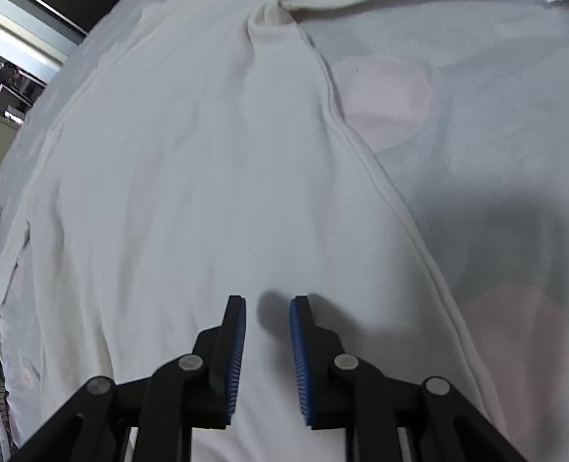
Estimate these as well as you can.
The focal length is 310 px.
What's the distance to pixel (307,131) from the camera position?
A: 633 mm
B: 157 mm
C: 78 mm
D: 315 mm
B
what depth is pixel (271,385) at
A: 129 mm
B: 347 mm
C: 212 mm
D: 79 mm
A
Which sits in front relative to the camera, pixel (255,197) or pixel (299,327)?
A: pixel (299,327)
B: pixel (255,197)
A
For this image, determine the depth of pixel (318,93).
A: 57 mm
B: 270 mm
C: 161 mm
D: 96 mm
C
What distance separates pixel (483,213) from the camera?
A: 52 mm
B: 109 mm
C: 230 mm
B
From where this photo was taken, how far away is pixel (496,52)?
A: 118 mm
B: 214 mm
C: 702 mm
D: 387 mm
A
